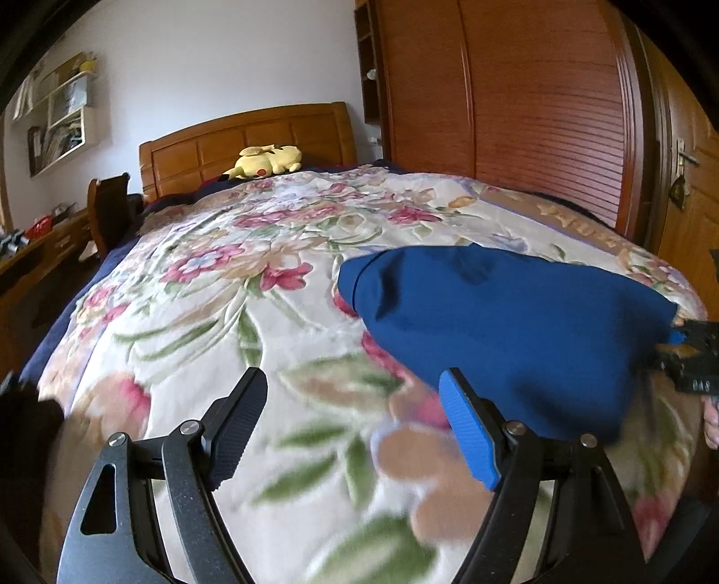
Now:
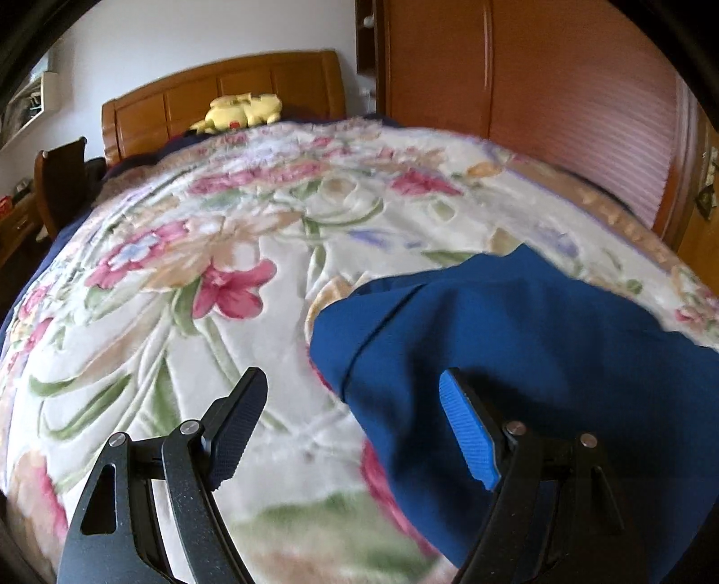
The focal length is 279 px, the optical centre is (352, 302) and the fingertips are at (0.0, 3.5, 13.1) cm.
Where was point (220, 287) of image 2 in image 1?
[276, 276]
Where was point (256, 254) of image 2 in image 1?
[298, 260]
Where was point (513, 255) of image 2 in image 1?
[466, 246]
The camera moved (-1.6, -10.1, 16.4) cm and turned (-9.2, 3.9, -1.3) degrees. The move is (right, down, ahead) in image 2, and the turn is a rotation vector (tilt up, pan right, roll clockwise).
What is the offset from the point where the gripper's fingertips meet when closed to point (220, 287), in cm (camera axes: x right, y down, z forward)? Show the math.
In image 1: (276, 276)
Lens distortion: small
Without the rotation = (276, 276) rotated by (9.2, -3.9, 1.3) degrees = (254, 227)
Disparity in y = 227 - 287 = -60 px
Pixels from centre = 227 - 302 = -75 px
Depth = (focal length * move down - pixels from centre * move ahead) / disparity = (279 * (-10.1) - (-75) * 16.4) / (-60) = (-2817.9 - (-1230)) / (-60) = -1587.9 / (-60) = 26.5 cm
Right of the camera ~ -13.7 cm
Down from the camera ~ -1.6 cm
From the fingertips = (right, down, depth) - fingertips = (-13.7, -1.6, 26.5) - (0.0, 3.5, 13.1) = (-13.7, -5.1, 13.4) cm
Between the fingers? no
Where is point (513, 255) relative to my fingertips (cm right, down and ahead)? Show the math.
In image 1: (466, 246)
Lens distortion: too large to triangulate
Estimated depth ~ 26.3 cm
Right of the camera ~ 17.5 cm
Down from the camera ~ -5.2 cm
From the fingertips = (right, down, depth) - fingertips = (17.5, -5.2, 26.3) - (0.0, 3.5, 13.1) = (17.5, -8.7, 13.2) cm
Between the fingers? no
